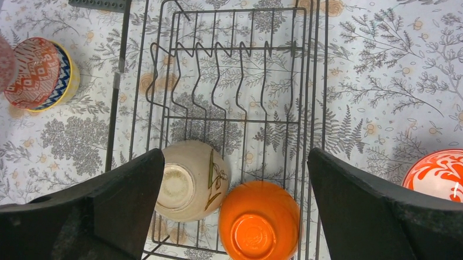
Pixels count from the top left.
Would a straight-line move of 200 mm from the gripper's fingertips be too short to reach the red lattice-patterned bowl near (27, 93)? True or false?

true

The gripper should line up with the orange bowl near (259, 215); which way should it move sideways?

right

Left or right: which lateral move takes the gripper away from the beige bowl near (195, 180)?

right

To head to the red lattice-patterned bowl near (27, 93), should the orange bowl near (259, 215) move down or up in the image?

up

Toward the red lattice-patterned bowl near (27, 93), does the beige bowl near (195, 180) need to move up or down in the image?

up

